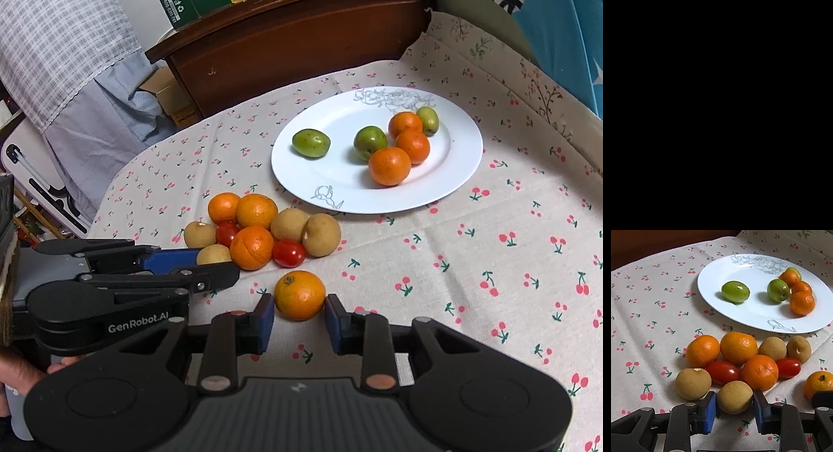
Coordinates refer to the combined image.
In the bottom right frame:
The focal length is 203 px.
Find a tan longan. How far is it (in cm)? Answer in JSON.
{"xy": [734, 397], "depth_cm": 14.5}
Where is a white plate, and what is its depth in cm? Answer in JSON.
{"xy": [755, 317], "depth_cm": 23.0}
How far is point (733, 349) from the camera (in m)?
0.180
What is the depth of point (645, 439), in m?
0.072
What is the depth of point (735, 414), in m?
0.160
